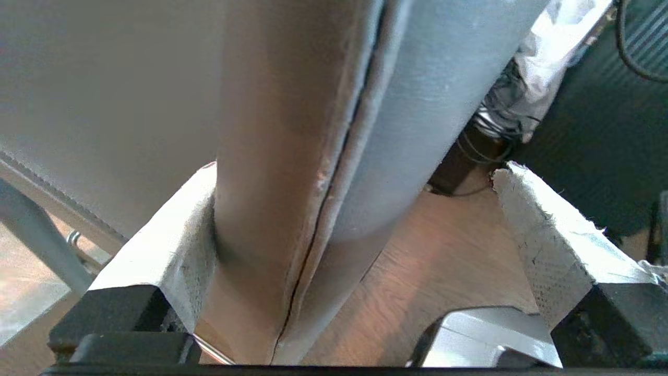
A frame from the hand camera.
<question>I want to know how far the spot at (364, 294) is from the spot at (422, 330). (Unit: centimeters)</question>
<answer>Around 15.7cm, point to point.</answer>
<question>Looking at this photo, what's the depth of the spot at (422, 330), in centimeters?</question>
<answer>Estimated at 78.7cm.</answer>
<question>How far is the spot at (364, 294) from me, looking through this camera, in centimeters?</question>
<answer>Its depth is about 81.3cm.</answer>
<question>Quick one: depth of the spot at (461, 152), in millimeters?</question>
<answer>It's about 853mm away.</answer>
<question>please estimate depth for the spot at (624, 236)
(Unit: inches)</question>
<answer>The camera is 33.0in from the spot at (624, 236).</answer>
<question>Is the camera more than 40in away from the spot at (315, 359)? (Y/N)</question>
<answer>N</answer>
